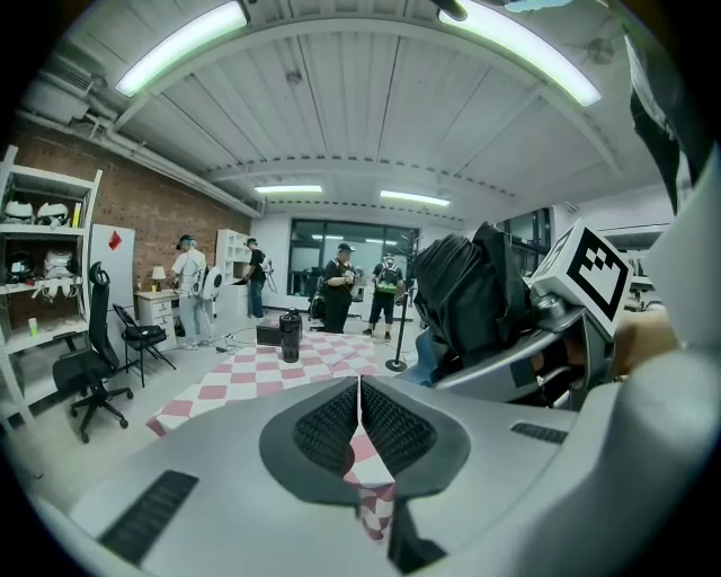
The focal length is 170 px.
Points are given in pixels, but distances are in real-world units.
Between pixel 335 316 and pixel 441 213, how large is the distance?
384.5 centimetres

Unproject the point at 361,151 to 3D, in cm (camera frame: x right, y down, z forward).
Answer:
(0.4, -204.5, 207.8)

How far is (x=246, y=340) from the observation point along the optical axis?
2436 millimetres

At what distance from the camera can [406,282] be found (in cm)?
205.3

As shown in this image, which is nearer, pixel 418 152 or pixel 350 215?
pixel 418 152

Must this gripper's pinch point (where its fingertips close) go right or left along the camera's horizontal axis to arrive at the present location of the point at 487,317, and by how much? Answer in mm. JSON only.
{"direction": "right", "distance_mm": 101}

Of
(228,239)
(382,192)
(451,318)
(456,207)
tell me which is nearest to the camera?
(451,318)

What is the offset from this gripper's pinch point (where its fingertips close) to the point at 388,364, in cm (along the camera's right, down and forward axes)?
(37.6, 98.6, 215.5)

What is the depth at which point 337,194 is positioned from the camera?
3.627m

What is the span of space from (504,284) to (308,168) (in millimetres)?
3084

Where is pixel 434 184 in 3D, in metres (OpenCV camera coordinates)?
(1.201, -1.749, 2.384)

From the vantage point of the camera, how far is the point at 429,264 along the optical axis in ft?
0.557

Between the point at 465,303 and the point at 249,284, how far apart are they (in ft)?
14.072

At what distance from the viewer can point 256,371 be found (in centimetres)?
54.0

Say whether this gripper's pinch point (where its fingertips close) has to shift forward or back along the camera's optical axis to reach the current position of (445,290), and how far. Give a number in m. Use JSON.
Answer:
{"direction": "forward", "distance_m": 0.047}

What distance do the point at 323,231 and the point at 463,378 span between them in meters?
5.005

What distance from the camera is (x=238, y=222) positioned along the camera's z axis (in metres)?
3.689

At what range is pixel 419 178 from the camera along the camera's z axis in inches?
92.50

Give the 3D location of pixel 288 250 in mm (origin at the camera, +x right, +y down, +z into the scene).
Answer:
(-2046, -1148, 4559)

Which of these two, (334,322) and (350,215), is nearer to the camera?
(334,322)

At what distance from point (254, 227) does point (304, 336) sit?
4.874 m

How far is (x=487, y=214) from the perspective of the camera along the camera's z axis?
3.408m

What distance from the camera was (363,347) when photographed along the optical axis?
0.871 metres

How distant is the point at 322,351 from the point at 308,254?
14.339ft

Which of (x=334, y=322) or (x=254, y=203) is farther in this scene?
(x=254, y=203)

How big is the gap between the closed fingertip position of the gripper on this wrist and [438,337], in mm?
110

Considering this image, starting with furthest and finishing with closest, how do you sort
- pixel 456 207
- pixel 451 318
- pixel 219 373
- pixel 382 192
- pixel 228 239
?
pixel 456 207 → pixel 228 239 → pixel 382 192 → pixel 219 373 → pixel 451 318
